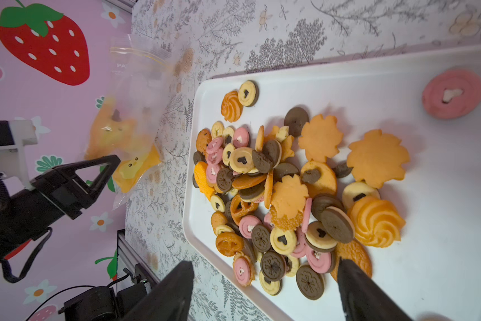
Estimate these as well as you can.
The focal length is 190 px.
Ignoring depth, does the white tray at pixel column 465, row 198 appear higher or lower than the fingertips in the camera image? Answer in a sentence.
The white tray at pixel column 465, row 198 is higher in the camera image.

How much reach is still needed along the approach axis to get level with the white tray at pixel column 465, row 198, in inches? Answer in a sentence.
The remaining forward travel before the fingers are even with the white tray at pixel column 465, row 198 is 1.9 in.

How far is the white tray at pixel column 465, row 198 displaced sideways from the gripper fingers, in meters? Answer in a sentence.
Laterally, the white tray at pixel column 465, row 198 lies away from the gripper tips by 0.140 m to the right.

